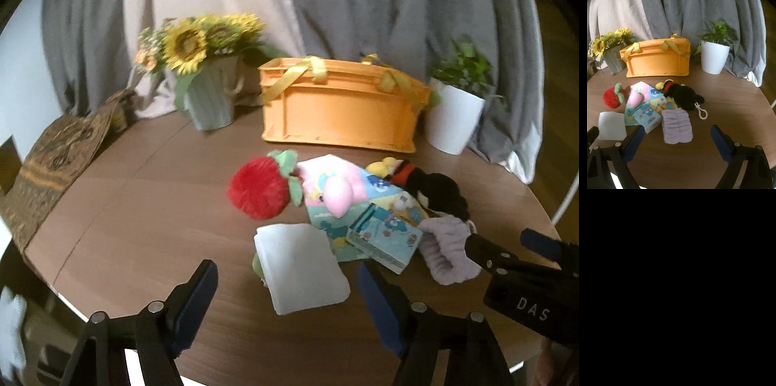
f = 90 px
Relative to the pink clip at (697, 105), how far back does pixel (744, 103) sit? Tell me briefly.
Pixel (744, 103) is farther by 0.04 meters.
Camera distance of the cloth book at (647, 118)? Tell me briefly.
0.20 meters or so.
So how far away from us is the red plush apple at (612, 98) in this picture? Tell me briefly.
0.22 meters.
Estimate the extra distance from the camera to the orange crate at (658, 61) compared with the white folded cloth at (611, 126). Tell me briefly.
That's about 0.17 meters.
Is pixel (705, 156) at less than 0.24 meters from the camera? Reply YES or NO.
YES.
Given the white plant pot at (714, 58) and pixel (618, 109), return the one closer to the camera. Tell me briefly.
The closer one is pixel (618, 109).
